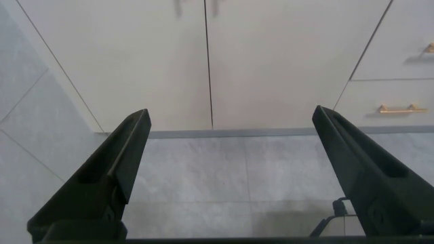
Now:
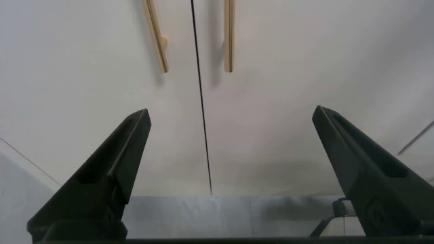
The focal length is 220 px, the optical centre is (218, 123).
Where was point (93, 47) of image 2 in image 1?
out of view
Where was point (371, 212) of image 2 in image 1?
on the gripper
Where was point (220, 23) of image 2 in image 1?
out of view
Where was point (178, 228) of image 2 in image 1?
[186, 160]
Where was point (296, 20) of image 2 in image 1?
out of view
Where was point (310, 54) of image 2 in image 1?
out of view
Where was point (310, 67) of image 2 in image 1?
out of view
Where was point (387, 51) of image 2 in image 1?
out of view
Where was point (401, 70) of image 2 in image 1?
out of view
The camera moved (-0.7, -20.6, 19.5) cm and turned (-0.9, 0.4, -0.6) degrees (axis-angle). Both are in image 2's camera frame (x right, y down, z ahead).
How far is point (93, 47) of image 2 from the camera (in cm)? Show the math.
In image 1: out of view, so can't triangulate
Estimated depth ≈ 26.4 cm
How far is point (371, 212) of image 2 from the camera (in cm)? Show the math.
In image 1: it moves with the camera, so can't triangulate
Estimated depth ≈ 8.4 cm
